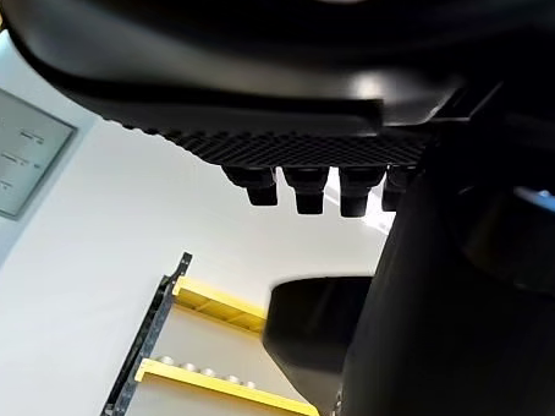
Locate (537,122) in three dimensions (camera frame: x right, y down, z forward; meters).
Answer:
(0.035, -0.012, 0.047)

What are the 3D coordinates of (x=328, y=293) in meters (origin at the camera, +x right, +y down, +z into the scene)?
(0.015, 0.025, 0.107)

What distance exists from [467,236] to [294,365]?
0.246 feet

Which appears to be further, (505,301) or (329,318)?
(329,318)

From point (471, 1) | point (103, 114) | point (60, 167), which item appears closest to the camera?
point (471, 1)

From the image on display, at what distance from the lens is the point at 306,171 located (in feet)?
0.429

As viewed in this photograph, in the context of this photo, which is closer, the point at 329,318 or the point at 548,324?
the point at 548,324

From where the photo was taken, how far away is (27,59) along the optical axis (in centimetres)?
6.1

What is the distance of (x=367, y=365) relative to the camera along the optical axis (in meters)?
0.068

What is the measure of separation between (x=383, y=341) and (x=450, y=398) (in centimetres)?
1.4

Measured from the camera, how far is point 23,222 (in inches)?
64.82

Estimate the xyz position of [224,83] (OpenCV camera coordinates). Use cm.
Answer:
(-0.7, -1.6, 5.3)

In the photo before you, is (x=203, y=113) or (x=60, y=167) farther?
(x=60, y=167)

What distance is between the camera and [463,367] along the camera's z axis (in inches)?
2.14

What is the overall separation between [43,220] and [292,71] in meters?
1.853

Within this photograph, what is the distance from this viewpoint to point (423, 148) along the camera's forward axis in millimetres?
64

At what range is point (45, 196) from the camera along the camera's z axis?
1.682 m

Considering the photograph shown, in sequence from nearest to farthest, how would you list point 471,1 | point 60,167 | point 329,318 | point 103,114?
1. point 471,1
2. point 103,114
3. point 329,318
4. point 60,167

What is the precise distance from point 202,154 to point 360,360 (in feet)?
0.185

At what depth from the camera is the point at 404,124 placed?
55 millimetres

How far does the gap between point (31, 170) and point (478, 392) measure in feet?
6.371

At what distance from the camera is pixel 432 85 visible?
0.161ft

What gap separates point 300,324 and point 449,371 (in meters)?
0.052
